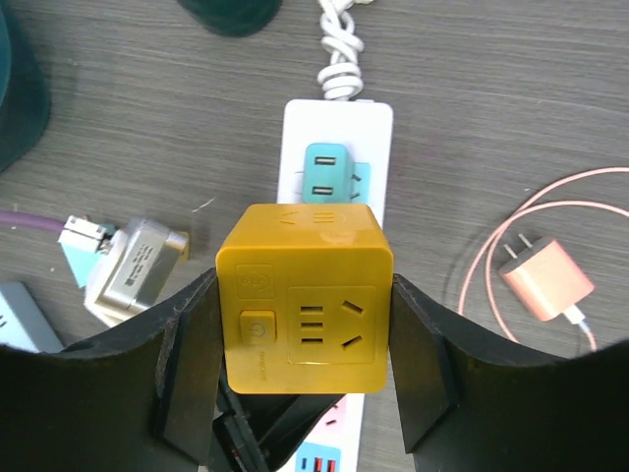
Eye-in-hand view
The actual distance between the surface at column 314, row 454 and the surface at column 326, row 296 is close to 20.8 cm.
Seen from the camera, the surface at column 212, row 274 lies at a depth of 13.2 cm.
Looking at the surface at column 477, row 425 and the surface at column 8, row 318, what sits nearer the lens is the surface at column 477, row 425.
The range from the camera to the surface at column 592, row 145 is 27.5 cm.
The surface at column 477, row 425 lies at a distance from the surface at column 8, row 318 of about 39.3 cm.
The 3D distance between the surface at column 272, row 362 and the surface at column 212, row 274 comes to 3.7 cm.
